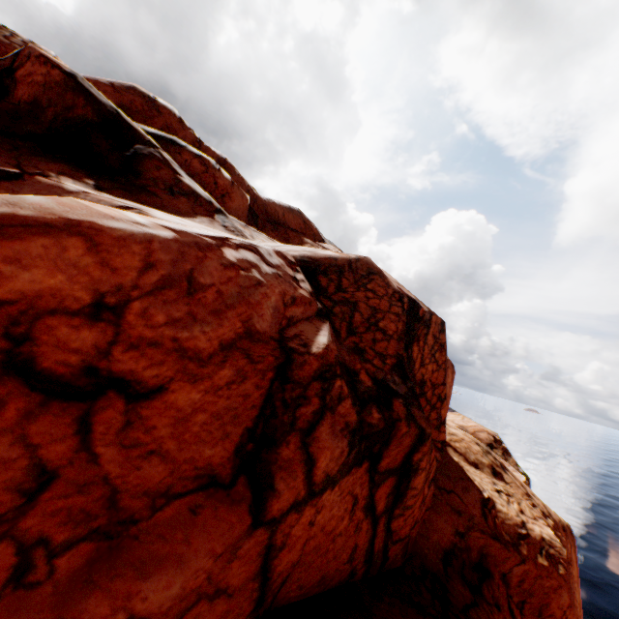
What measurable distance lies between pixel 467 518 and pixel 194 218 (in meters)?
14.0

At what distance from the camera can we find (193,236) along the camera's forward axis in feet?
16.2

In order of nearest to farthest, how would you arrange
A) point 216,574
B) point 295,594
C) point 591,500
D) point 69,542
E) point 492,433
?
point 69,542 → point 216,574 → point 295,594 → point 492,433 → point 591,500

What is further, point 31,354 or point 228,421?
point 228,421

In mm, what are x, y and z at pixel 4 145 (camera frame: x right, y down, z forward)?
(-8727, -4689, 8852)

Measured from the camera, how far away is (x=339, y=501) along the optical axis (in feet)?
20.1

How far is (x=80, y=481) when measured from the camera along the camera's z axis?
4.05 m

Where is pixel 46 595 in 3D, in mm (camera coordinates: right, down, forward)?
(-3004, 3270, 3541)

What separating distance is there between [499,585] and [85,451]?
1261 cm

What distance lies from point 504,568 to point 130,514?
11.8m

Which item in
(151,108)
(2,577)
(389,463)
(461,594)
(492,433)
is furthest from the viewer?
(492,433)

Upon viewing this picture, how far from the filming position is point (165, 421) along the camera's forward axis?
14.7ft

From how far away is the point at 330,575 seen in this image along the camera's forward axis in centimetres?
637

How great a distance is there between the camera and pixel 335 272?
8.81 meters

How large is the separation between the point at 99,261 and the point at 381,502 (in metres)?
7.65

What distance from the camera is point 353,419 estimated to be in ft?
20.5

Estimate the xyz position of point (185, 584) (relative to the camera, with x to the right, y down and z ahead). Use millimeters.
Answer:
(-1671, 3699, 4160)

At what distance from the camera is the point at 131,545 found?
412 centimetres

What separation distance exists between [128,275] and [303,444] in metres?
4.05

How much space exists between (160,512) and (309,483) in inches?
94.0

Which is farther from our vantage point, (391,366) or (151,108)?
(151,108)

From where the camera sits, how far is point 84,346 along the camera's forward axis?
148 inches

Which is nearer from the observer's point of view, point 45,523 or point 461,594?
point 45,523
